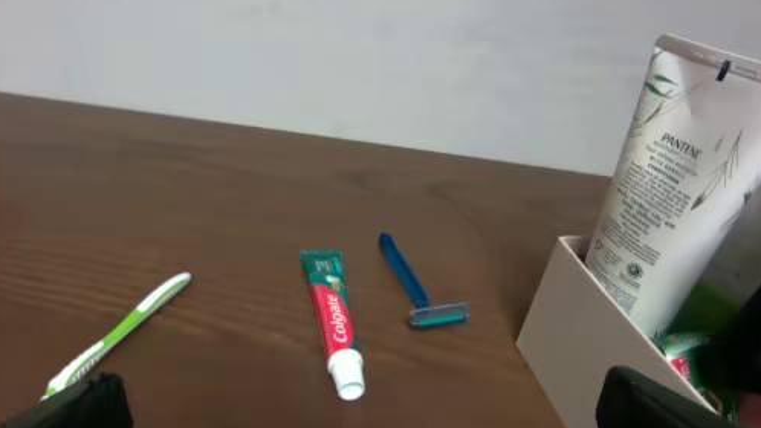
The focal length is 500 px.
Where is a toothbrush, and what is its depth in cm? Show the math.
Pixel: (81, 364)
Edges: (41, 399), (187, 273)
Size in pixels = √((187 − 41)² + (399 − 273)²) = 193 px
True size ≈ 11.8 cm
Distance from the camera = focal length × true size / size in pixels = 500 × 11.8 / 193 = 30.6 cm
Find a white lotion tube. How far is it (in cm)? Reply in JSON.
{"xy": [723, 104], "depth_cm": 20.7}
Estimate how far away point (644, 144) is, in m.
0.238
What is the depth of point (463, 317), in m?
0.351
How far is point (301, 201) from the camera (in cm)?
48.6
